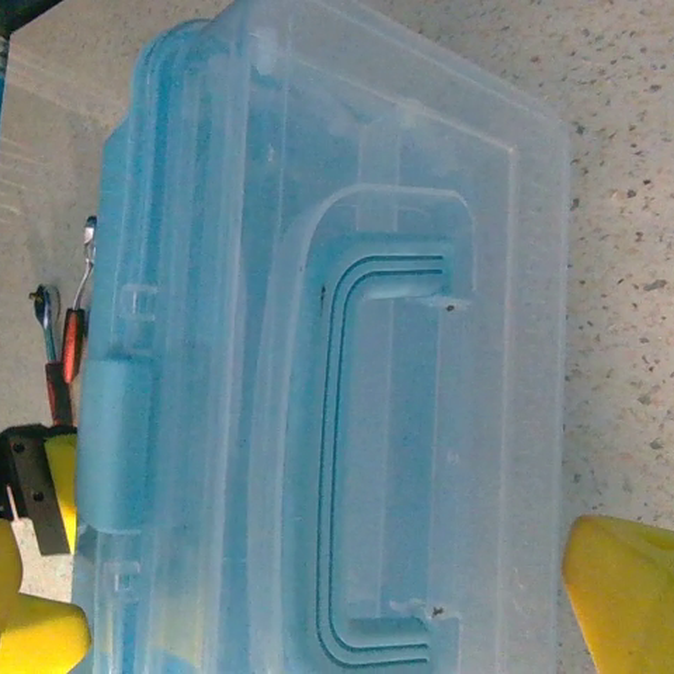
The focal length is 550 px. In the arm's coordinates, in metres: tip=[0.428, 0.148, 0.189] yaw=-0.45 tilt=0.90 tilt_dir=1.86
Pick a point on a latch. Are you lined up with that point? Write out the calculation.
Latch: pixel (104, 437)
Where the gripper would land if lowered straight down: (565, 474)
Gap right in the image ≈ -0.070 m
Gap up in the image ≈ 0.018 m
Image right, in the arm's axes = (cos(yaw), sin(yaw)) = (cos(-0.45), sin(-0.45)) = (0.900, -0.435)
Image up, in the arm's axes = (-sin(yaw), cos(yaw)) = (0.435, 0.900)
Move = gap right * image right + gap up * image up = -0.070 * (0.900, -0.435) + 0.018 * (0.435, 0.900) = (-0.055, 0.047) m
Target = tip + move = (0.428, 0.148) + (-0.055, 0.047) = (0.373, 0.195) m
Length of the move = sqrt((-0.055)^2 + 0.047^2) = 0.072 m
Lined up (within 0.02 m)? 0.072 >= 0.02, so no
